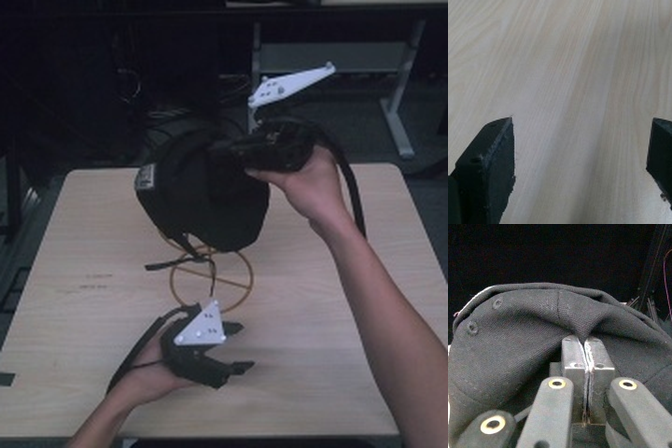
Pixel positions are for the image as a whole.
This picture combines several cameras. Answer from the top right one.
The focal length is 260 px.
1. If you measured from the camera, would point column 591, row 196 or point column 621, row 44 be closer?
Point column 591, row 196.
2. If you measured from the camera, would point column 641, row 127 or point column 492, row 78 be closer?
Point column 641, row 127.
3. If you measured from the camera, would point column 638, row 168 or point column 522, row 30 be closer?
Point column 638, row 168.
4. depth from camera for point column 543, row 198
Looks like 16 cm.
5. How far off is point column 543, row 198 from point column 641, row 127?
9 cm or so.
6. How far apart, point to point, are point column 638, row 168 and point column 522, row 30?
Estimated: 18 cm.
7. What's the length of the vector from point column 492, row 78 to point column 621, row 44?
Somewhere around 13 cm.
